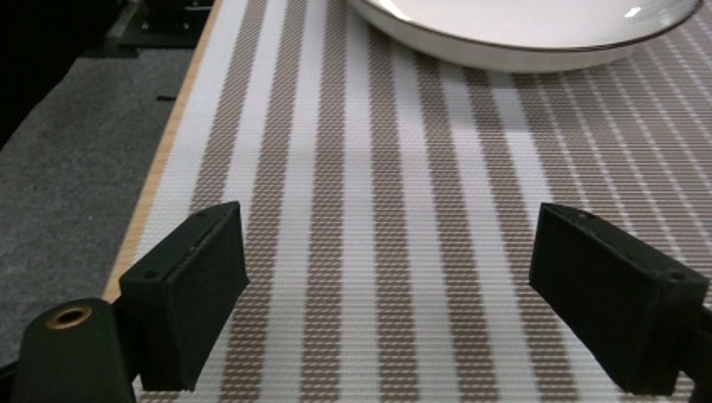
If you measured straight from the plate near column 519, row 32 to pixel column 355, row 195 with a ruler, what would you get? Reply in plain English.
About 13.0 cm, straight-line.
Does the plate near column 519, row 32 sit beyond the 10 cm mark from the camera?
yes
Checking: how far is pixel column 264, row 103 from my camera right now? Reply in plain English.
16.3 cm from the camera.
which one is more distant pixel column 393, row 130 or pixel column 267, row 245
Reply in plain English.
pixel column 393, row 130
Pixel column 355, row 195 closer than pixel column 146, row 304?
no
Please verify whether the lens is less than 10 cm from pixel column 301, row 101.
no
